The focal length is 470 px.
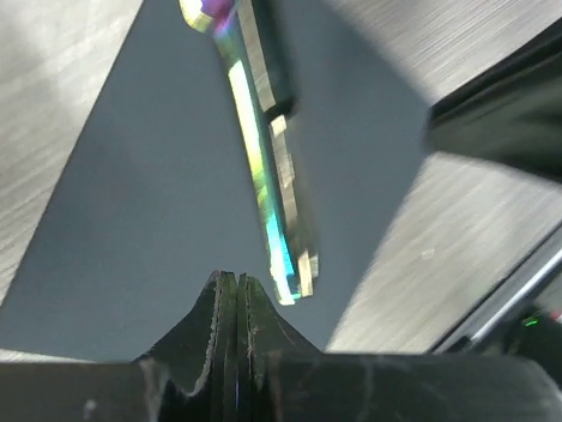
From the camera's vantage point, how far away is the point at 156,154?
7.69 inches

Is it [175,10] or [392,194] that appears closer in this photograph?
[175,10]

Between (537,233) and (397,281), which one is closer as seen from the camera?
(397,281)

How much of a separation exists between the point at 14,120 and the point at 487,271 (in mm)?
376

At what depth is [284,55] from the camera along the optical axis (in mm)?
219

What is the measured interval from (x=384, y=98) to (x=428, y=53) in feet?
0.132

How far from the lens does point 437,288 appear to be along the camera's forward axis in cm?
37.1

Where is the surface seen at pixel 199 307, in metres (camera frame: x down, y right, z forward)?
(0.023, -0.019, 0.109)

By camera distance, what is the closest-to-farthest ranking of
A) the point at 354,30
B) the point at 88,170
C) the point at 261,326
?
1. the point at 261,326
2. the point at 88,170
3. the point at 354,30

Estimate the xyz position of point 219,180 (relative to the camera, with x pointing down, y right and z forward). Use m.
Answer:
(-0.014, -0.029, 0.219)

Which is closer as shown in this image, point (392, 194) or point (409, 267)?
point (392, 194)

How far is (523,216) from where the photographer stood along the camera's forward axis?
417mm

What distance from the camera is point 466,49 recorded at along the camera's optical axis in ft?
0.973

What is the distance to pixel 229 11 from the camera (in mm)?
194

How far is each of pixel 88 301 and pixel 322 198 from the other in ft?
0.437

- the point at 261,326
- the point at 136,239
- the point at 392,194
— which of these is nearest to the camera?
the point at 261,326

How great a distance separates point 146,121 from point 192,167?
0.097 feet

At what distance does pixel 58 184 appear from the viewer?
17.5cm

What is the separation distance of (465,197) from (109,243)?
10.23 inches

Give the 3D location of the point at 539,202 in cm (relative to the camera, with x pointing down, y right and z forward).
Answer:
(-0.8, 22.5, 42.6)

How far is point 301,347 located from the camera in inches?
3.42

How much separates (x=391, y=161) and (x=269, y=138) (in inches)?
3.69

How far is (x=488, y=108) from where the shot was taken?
0.606 feet
